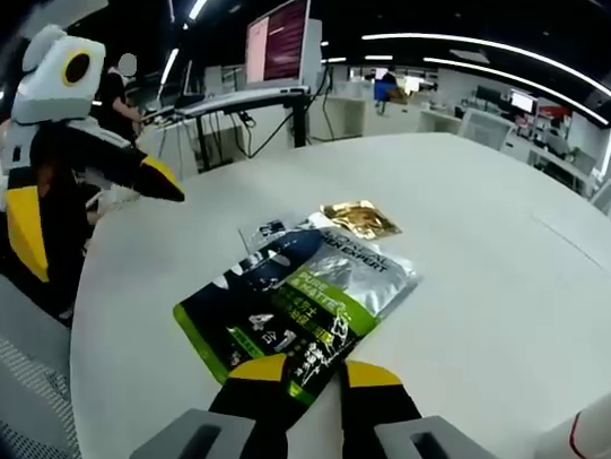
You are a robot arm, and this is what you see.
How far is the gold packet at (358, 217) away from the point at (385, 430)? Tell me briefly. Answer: Best guess: 215 millimetres.
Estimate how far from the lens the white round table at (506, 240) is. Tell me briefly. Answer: 205 millimetres from the camera.
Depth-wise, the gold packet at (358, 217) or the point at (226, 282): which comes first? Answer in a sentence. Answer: The point at (226, 282) is in front.
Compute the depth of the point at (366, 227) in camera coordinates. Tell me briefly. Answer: Roughly 231 millimetres.
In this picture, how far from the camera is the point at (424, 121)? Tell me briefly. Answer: 2141 millimetres.
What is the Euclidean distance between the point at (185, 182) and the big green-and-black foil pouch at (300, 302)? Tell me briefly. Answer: Looks like 333 millimetres.
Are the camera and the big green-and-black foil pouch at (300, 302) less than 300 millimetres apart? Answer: yes
